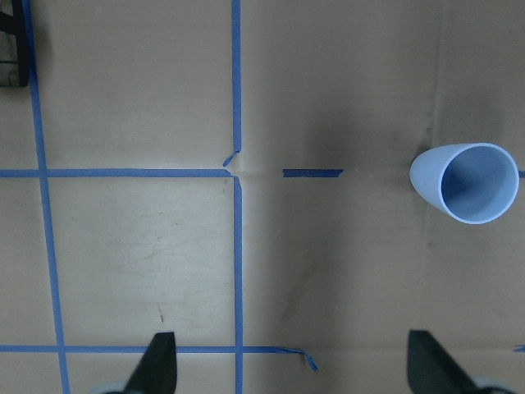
Find: distance between gripper tips and the cup at (469,180). (Unit: m) Digits only. -> 0.366
